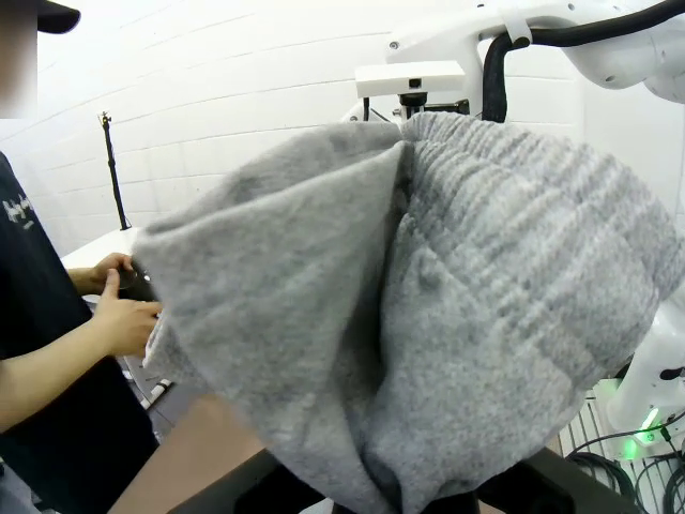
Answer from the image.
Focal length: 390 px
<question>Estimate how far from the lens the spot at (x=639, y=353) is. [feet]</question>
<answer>1.8 ft</answer>
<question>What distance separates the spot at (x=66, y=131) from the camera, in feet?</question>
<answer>6.2 ft</answer>
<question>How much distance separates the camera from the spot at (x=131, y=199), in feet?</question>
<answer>6.5 ft</answer>
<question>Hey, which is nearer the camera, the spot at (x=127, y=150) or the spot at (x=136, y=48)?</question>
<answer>the spot at (x=136, y=48)</answer>
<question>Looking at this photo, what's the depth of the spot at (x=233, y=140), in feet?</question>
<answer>5.6 ft</answer>
